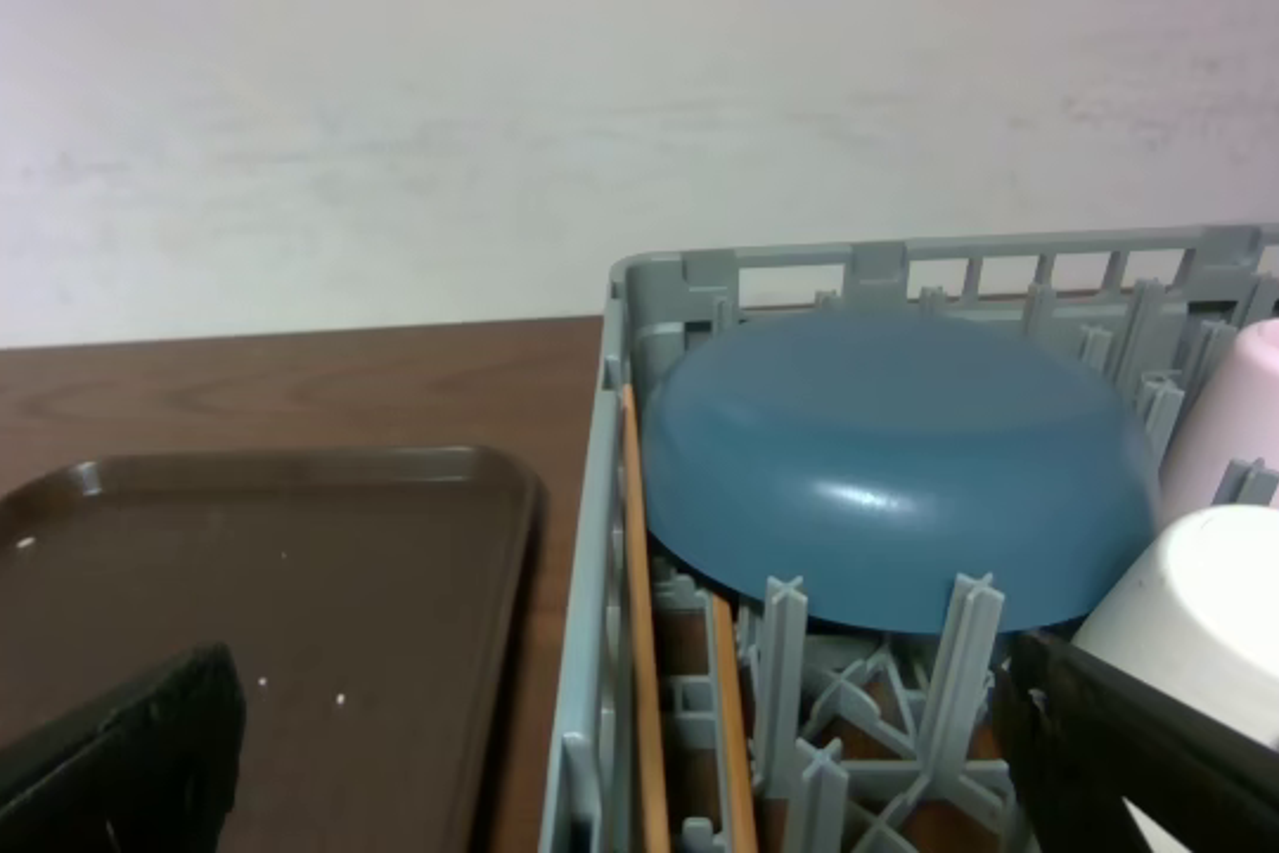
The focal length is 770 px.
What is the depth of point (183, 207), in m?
0.58
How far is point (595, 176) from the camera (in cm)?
56.8
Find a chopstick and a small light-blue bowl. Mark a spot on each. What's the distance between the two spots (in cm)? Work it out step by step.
Chopstick: pixel (643, 617), depth ≈ 25.0 cm
Small light-blue bowl: pixel (889, 453), depth ≈ 24.1 cm
Gap in the image plane ≈ 9.4 cm
Depth gap = 25.0 - 24.1 = 0.9 cm
Distance = √(gap in the image plane² + depth gap²) = √(9.4² + 0.9²) = 9.4 cm
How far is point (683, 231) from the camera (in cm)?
58.7
